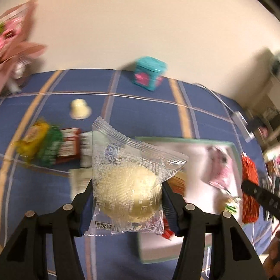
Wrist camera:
Seen from the camera, the surface at (123, 228) lies at a depth of three inches.
The round pale bun at (128, 192) appears at a camera distance of four inches.
Looking through the camera, the surface at (130, 202) is about three inches away.
